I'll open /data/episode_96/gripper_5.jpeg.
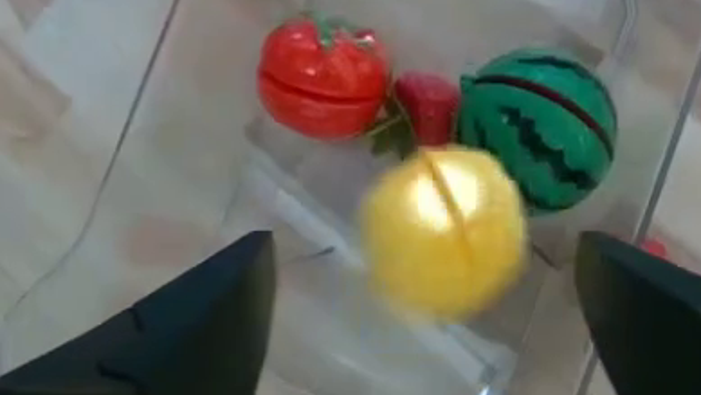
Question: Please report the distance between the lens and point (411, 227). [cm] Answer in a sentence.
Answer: Relative to the camera, point (411, 227) sits at a depth of 15.4 cm.

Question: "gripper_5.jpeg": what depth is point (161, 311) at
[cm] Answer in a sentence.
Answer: From the lens, point (161, 311) is about 7.5 cm away.

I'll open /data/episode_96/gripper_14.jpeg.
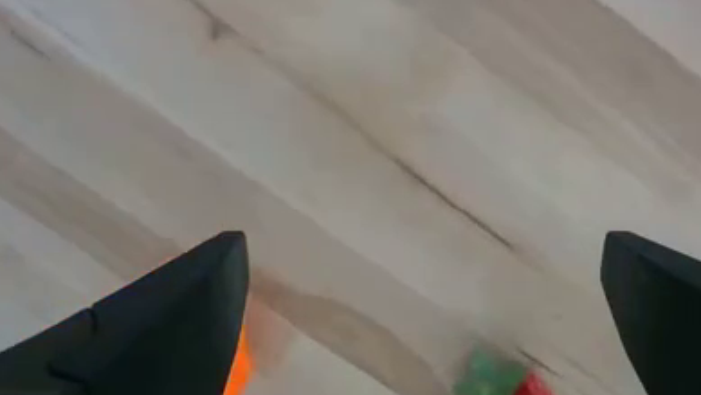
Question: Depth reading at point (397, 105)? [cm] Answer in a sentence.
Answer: Looking through the camera, point (397, 105) is about 22.5 cm away.

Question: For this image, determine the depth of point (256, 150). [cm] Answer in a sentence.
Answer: From the lens, point (256, 150) is about 23.7 cm away.

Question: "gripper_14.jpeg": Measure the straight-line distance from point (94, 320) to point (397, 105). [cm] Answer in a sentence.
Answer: As the crow flies, point (94, 320) to point (397, 105) is 16.7 cm.

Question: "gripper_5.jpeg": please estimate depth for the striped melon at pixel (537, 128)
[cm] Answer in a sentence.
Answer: The striped melon at pixel (537, 128) is at a depth of 19.4 cm.

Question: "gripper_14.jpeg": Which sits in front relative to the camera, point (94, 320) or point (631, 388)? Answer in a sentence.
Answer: Of point (94, 320) and point (631, 388), nearest the camera position is point (94, 320).

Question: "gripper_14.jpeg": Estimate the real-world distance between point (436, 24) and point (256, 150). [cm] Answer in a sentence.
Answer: A straight line from point (436, 24) to point (256, 150) would be 8.6 cm long.

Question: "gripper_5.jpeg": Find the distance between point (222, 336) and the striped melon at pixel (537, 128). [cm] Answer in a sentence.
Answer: The Euclidean distance from point (222, 336) to the striped melon at pixel (537, 128) measures 14.5 cm.

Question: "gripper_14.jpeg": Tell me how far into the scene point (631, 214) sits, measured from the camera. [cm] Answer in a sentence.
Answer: The z-distance from the camera to point (631, 214) is 22.6 cm.

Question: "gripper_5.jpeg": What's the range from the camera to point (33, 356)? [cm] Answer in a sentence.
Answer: The camera is separated from point (33, 356) by 30.3 cm.

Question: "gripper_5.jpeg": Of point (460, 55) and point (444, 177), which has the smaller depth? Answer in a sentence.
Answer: Measured from the camera, the closer of point (460, 55) and point (444, 177) is point (444, 177).

